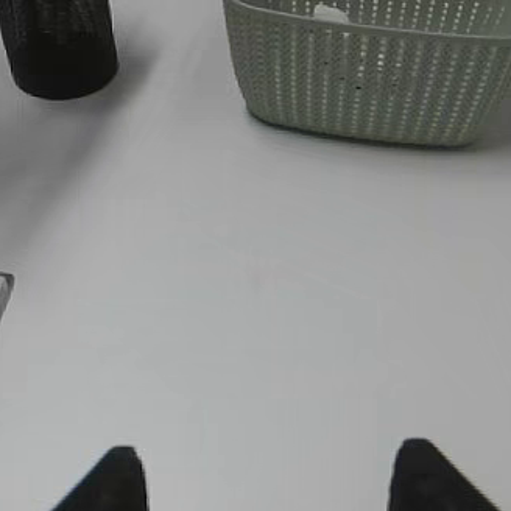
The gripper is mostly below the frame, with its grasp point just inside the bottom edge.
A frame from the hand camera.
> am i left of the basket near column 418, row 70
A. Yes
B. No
A
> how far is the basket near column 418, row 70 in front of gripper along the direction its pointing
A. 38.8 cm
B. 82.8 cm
A
